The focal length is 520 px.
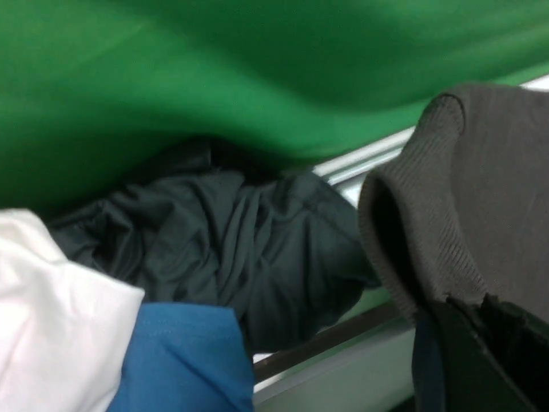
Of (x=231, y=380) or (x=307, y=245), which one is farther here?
(x=307, y=245)

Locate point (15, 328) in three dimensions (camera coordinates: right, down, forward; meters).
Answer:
(-0.107, 0.050, 0.212)

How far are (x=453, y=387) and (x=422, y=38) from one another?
10.30 inches

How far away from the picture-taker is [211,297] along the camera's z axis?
27.6cm

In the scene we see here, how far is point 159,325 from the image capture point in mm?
253

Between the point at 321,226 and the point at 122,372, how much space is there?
14.6cm

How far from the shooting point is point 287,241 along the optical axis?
1.044 feet

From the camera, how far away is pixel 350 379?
0.306 meters

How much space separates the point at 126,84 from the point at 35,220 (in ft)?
0.243

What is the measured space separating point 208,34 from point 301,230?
137 millimetres

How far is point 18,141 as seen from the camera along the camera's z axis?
23.8cm

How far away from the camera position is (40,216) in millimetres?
288

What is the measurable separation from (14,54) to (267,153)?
0.161 metres

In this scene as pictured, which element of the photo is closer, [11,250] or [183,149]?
[11,250]

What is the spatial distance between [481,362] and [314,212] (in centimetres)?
23.8

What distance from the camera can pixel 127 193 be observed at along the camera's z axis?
0.282 m

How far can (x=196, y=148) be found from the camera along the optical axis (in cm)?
28.9

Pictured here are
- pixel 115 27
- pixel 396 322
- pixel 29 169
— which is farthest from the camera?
pixel 396 322

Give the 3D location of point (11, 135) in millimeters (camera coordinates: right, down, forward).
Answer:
(-118, -32, 233)

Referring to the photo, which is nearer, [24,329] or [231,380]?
[24,329]

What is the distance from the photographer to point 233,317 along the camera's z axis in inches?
10.90

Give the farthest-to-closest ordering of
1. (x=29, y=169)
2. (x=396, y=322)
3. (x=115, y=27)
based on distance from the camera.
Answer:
(x=396, y=322) > (x=29, y=169) > (x=115, y=27)

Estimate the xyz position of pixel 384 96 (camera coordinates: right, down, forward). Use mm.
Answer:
(73, -72, 343)
